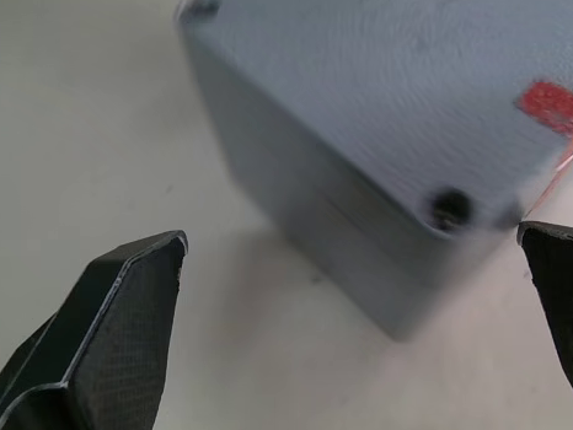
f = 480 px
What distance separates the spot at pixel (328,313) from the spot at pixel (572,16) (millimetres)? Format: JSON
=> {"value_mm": 85}
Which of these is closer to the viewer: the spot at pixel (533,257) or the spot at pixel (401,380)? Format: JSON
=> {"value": "spot at pixel (533,257)"}
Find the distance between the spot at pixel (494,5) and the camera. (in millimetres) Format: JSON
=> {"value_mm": 94}
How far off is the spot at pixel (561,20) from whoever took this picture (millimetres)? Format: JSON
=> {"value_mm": 91}
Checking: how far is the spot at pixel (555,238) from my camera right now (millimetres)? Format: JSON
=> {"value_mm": 79}
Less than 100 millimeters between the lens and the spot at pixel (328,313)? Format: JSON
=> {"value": false}
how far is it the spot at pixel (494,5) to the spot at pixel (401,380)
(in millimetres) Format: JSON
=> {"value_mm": 86}
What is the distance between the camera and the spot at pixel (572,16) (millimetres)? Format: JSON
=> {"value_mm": 92}
